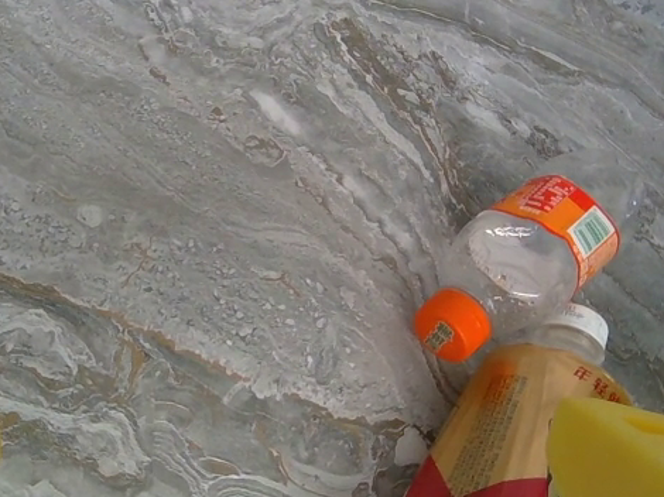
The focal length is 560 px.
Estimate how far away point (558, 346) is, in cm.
24.6
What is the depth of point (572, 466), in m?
0.086
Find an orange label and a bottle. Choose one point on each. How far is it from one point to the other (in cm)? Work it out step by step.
Orange label: at (554, 202), depth ~ 27.8 cm
Bottle: at (513, 268), depth ~ 25.9 cm
Gap in the image plane ~ 4.3 cm
Depth gap = 27.8 - 25.9 = 1.9 cm
Distance = sqrt(gap in the image plane**2 + depth gap**2) = sqrt(4.3**2 + 1.9**2) = 4.7 cm
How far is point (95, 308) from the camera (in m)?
0.221
